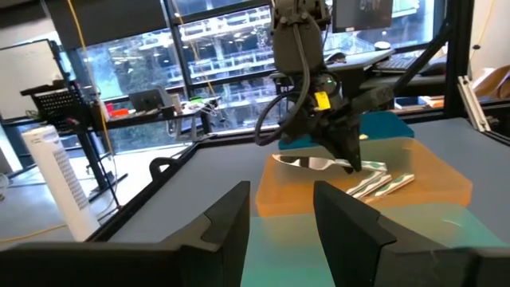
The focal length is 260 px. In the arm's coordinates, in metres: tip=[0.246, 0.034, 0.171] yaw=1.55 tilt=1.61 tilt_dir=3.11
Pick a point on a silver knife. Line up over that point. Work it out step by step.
Silver knife: pixel (307, 163)
Going straight down, the gripper lands: below the image
Error right in the image ~ 0.059 m
Error up in the image ~ 0.335 m
Image right, in the arm's axes = (cos(yaw), sin(yaw)) = (cos(1.55), sin(1.55)) = (0.021, 1.000)
Image up, in the arm's axes = (-sin(yaw), cos(yaw)) = (-1.000, 0.021)
Move = error right * image right + error up * image up = 0.059 * (0.021, 1.000) + 0.335 * (-1.000, 0.021) = (-0.334, 0.066) m
New position = tip + move = (0.246, 0.034) + (-0.334, 0.066) = (-0.088, 0.100) m
Distance to move = sqrt((-0.334)**2 + 0.066**2) = 0.340 m
Lined up to begin with (within 0.02 m)? 0.340 >= 0.02, so no
